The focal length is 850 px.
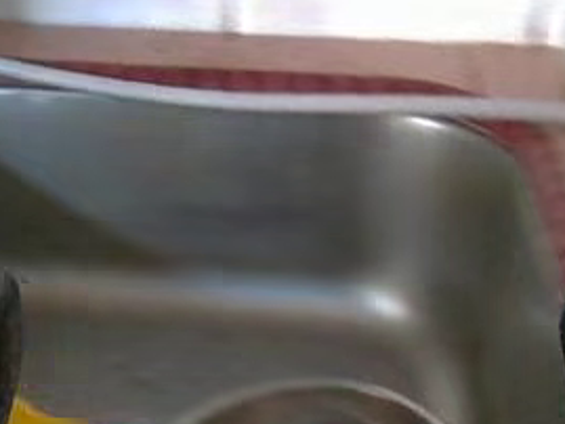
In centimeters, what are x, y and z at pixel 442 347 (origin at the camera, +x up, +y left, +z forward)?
(-7.7, -8.9, 48.3)

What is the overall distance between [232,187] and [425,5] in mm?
171

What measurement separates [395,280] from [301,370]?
0.08 m

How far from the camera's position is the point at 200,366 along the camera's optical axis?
0.51 meters

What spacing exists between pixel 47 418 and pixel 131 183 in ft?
0.54

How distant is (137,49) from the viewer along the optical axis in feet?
1.75

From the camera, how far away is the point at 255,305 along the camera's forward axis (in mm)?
541

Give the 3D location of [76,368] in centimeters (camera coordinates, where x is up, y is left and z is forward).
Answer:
(-9.6, 12.6, 50.6)

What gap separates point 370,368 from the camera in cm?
50.3

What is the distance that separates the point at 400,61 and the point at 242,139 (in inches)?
4.39

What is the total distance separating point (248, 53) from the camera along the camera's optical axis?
0.53 m

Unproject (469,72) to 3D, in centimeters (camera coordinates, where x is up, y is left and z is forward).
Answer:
(8.2, -10.9, 51.1)

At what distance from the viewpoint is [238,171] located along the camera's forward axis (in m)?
0.50

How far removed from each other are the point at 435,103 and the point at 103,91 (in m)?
0.19

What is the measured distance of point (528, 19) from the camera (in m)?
0.55

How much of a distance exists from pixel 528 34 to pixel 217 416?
31.0 cm

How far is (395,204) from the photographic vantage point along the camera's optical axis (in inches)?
19.46

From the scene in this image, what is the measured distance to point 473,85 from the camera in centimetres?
49.6
